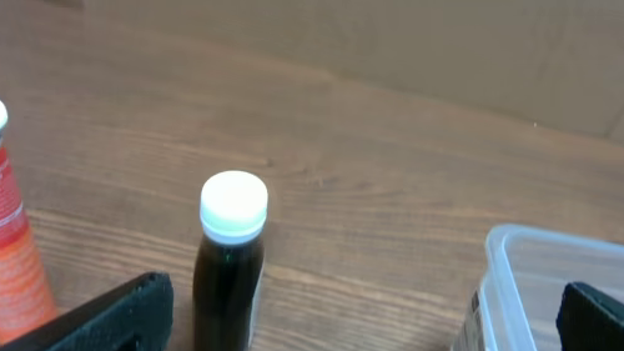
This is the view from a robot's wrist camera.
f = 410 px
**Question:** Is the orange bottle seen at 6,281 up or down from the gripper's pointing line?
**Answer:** Down.

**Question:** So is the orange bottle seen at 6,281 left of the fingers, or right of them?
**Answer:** Left.

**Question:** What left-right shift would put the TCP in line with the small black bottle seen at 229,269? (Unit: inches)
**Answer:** 2.4 inches left.

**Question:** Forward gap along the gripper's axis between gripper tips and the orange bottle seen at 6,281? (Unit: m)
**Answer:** 0.069 meters.

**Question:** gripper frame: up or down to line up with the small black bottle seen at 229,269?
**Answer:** Down.

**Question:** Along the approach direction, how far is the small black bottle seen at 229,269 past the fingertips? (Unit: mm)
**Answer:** 73 millimeters.

